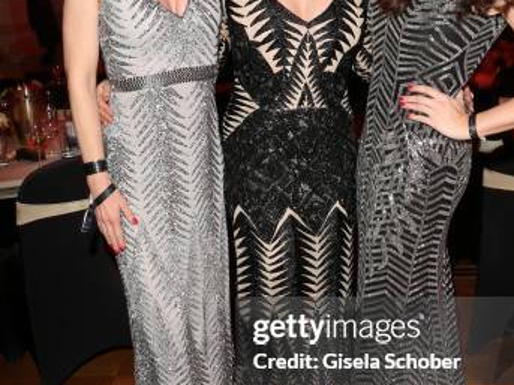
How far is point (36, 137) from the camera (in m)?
3.133
